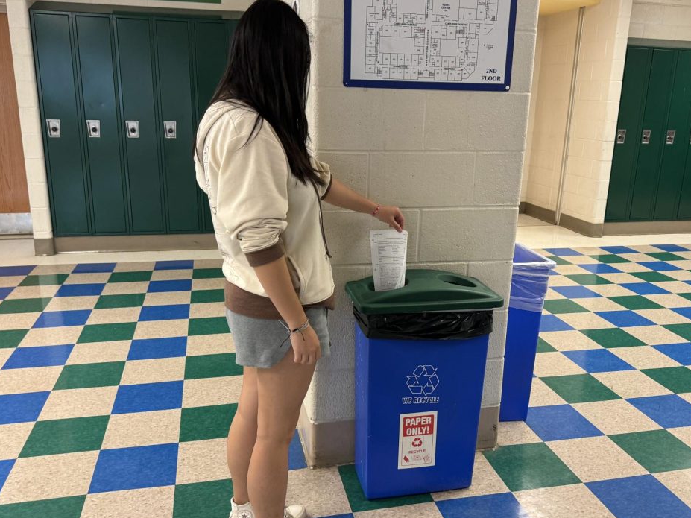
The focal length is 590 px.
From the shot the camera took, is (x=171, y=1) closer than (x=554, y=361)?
No

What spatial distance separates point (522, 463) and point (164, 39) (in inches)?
185

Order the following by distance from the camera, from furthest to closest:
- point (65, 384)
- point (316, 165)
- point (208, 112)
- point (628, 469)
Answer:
point (65, 384)
point (628, 469)
point (316, 165)
point (208, 112)

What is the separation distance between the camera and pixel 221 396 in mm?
2904

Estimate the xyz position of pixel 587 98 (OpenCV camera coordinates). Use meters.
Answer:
(2.74, -1.81, 6.65)

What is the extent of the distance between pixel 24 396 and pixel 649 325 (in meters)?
3.72

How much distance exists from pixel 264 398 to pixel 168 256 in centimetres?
415

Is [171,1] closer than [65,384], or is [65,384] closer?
[65,384]

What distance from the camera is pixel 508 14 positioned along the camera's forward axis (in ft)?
6.89

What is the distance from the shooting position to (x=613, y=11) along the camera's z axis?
6164 millimetres

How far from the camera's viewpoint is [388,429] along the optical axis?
203 cm

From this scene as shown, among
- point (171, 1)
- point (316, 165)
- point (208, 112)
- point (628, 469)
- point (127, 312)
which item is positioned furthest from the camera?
point (171, 1)

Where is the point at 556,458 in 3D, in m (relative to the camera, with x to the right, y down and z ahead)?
(0.87, 0.82, 2.38)

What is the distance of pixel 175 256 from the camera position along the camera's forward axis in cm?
553

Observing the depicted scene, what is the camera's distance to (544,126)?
7.59m

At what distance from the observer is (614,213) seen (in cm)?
672

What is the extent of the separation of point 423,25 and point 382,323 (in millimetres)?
1033

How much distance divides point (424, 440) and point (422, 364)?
297 mm

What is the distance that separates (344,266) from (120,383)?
1.52m

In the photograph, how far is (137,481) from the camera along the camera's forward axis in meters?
2.23

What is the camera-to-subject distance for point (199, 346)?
137 inches

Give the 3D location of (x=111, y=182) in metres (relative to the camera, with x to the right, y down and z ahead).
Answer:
(-2.13, -0.70, 5.55)

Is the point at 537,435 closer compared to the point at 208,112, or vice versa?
the point at 208,112
